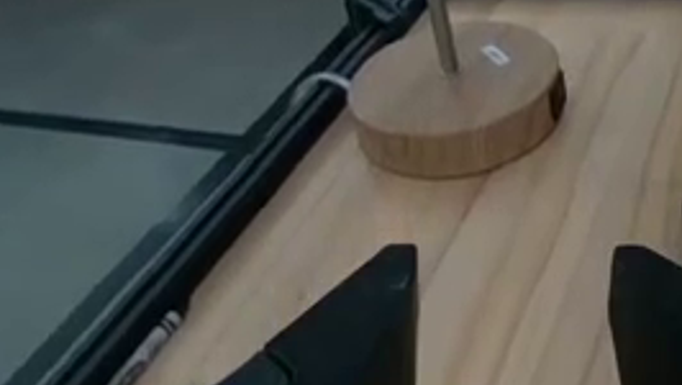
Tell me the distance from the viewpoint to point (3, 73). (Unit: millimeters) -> It's about 2960 mm away.
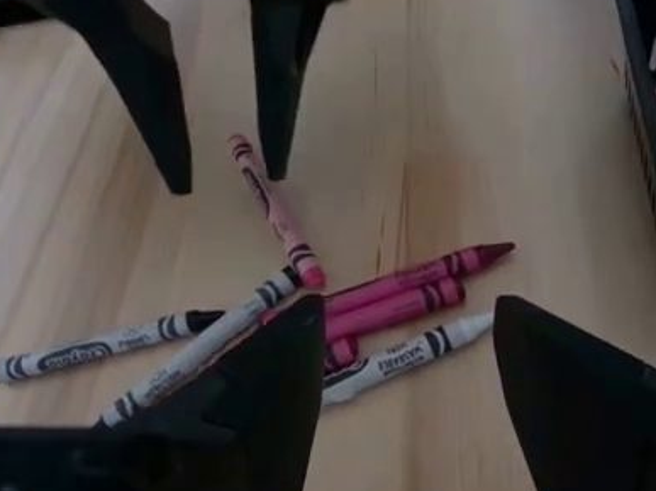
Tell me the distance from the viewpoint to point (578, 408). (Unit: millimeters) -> It's about 72 mm away.
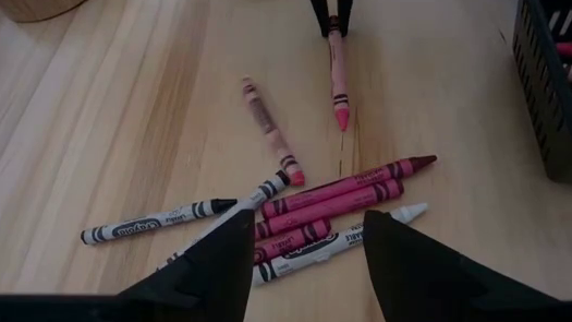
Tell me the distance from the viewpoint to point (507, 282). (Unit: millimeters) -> It's about 64 mm away.
